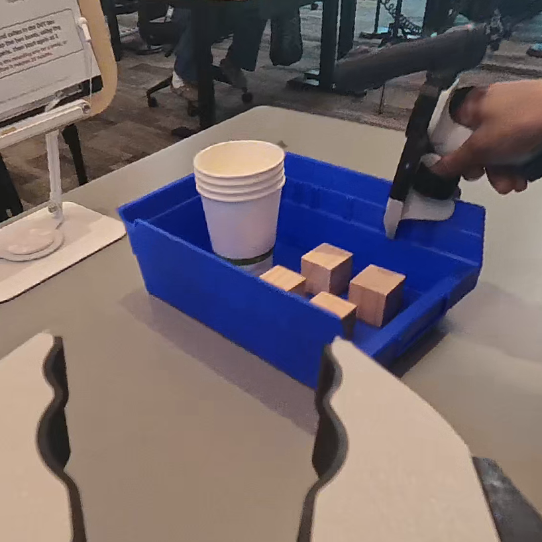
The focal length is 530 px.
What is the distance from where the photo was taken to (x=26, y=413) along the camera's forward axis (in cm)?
8.8

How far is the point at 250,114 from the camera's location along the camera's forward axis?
111.4 cm

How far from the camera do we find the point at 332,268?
559 mm

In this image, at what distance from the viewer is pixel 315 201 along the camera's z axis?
64.0cm

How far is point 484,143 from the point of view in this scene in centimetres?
49.8

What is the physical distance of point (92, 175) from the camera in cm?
283.3

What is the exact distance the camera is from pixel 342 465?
8.5 centimetres
